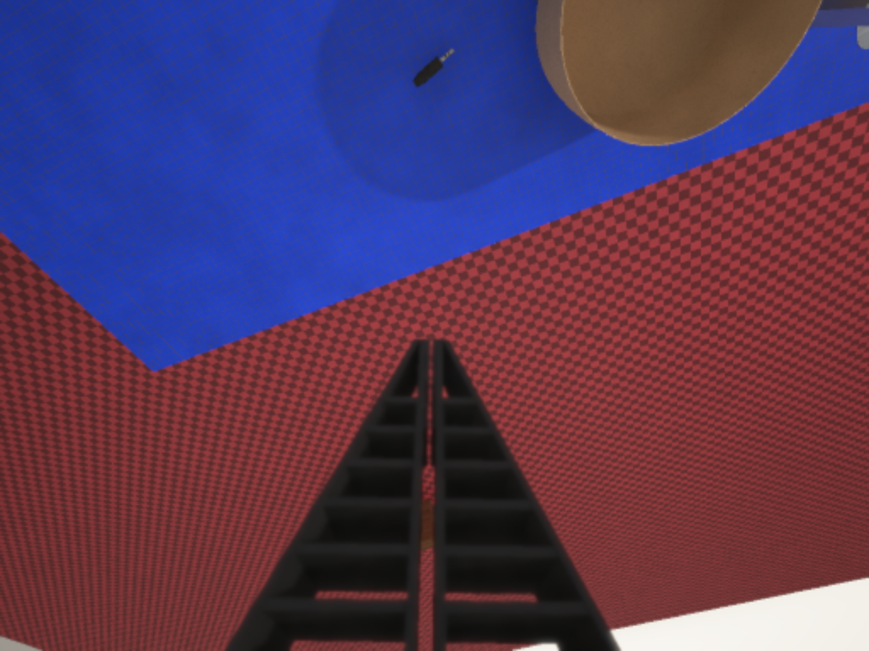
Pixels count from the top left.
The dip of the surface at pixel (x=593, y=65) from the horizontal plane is 0 deg.
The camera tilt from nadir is 35 deg.
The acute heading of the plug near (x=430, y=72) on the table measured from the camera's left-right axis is 37 deg.
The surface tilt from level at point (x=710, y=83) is 84 deg.
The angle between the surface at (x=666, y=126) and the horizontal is 86 deg.
